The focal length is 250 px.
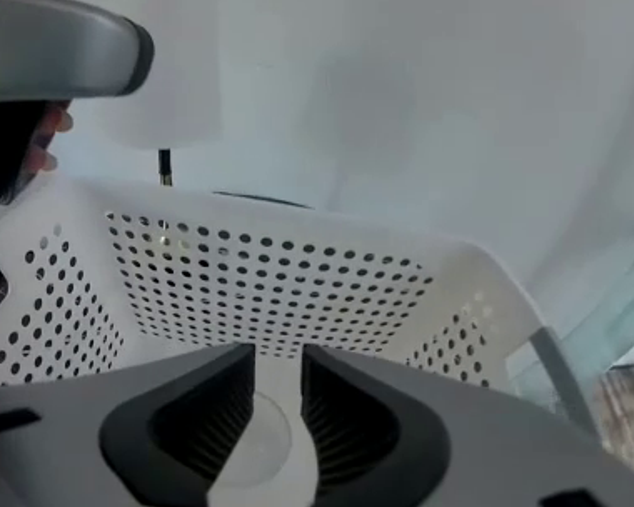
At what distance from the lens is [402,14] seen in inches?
12.85

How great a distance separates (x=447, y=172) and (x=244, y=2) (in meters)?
0.536

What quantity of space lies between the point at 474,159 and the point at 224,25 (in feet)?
1.894

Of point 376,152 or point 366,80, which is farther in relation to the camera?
point 376,152

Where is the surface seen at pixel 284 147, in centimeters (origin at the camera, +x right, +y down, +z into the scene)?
(-6.5, -22.1, 49.2)

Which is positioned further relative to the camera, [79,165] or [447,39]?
[79,165]

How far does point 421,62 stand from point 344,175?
27.2 centimetres

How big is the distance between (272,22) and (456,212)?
56.1 cm

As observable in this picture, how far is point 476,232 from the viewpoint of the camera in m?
0.586

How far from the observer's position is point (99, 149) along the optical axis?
483mm

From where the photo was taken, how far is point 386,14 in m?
0.329

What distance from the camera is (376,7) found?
0.323m

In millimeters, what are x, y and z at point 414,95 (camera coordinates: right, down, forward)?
(194, -293, 416)

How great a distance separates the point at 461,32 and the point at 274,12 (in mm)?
349

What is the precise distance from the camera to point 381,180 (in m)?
0.528

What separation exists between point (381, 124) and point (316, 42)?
0.199 metres

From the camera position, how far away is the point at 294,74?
0.404 metres

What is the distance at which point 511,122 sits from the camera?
42.2 cm

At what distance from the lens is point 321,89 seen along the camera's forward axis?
421 mm

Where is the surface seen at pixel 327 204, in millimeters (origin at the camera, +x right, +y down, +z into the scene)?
(26, -112, 571)
